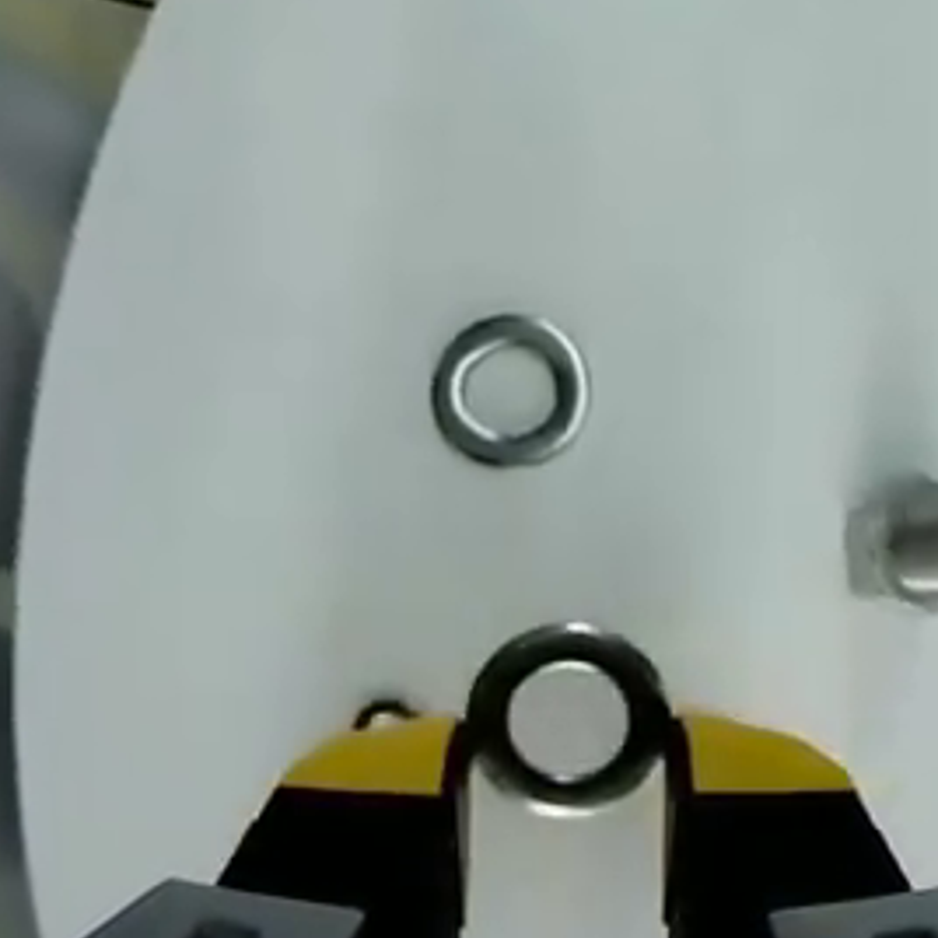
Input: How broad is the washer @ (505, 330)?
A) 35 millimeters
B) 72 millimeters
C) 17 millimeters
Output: A)
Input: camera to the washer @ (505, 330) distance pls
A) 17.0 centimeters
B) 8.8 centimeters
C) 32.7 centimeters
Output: A)
